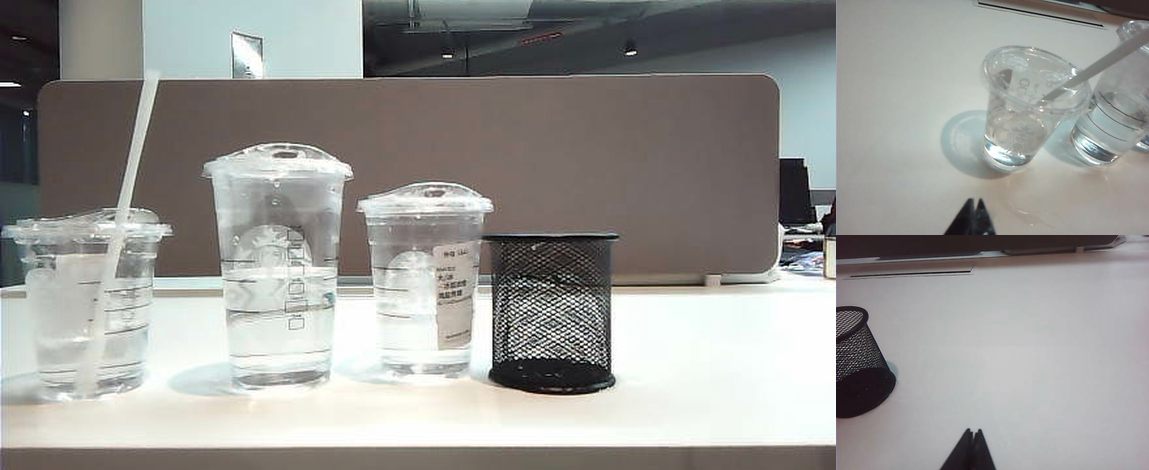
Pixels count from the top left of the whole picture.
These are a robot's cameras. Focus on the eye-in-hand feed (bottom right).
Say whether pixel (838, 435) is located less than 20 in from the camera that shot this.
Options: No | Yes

Yes

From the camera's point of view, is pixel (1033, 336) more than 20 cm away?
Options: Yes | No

Yes

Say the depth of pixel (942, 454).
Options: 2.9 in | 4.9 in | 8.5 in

8.5 in

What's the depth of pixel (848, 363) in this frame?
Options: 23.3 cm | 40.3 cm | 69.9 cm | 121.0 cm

23.3 cm

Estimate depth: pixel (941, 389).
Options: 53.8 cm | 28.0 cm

28.0 cm

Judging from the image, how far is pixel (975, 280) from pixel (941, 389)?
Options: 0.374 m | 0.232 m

0.374 m

